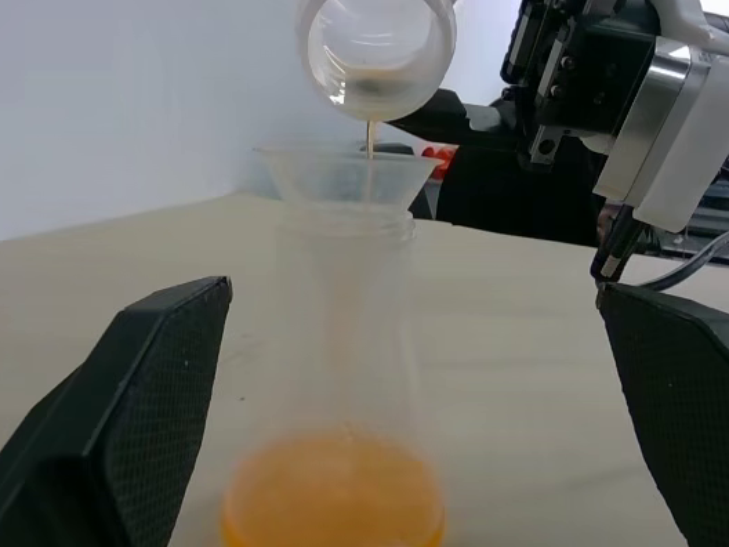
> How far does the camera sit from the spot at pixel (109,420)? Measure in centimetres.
It's roughly 6.0 cm from the lens.
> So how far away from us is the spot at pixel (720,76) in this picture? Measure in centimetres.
Its depth is about 15.1 cm.
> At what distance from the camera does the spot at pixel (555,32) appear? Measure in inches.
About 7.3 in.
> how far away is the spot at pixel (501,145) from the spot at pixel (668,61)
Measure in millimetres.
~70 mm
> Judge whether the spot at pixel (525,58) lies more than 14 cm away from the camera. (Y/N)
Y
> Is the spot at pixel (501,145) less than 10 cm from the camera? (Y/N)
N
